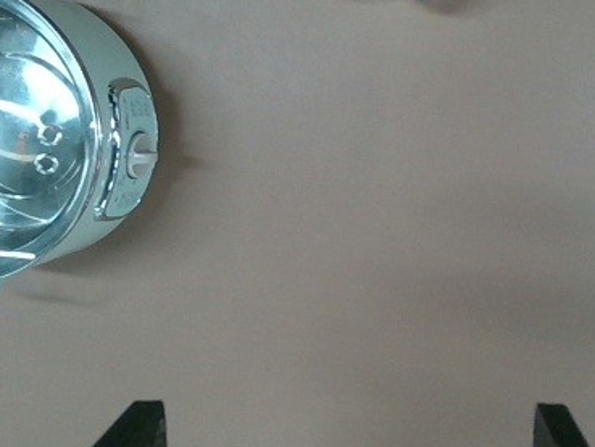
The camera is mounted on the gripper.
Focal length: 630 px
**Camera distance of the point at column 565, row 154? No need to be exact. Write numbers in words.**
fifty-eight centimetres

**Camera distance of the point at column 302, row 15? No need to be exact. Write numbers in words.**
fifty-nine centimetres

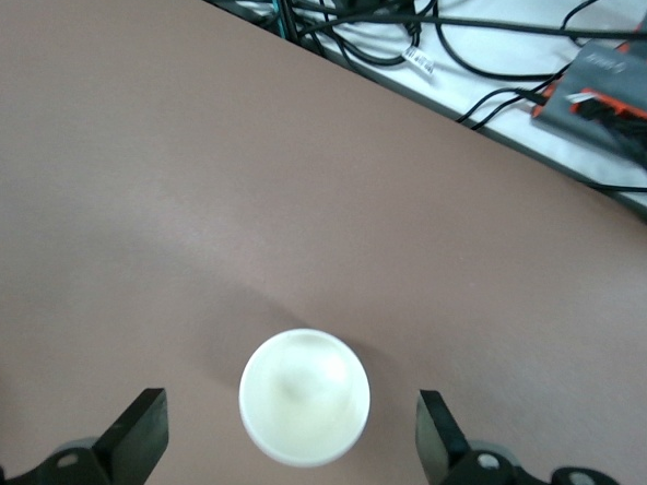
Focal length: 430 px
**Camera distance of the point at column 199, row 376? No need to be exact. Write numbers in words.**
thirty-three centimetres

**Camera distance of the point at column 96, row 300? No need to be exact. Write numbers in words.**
thirty-three centimetres

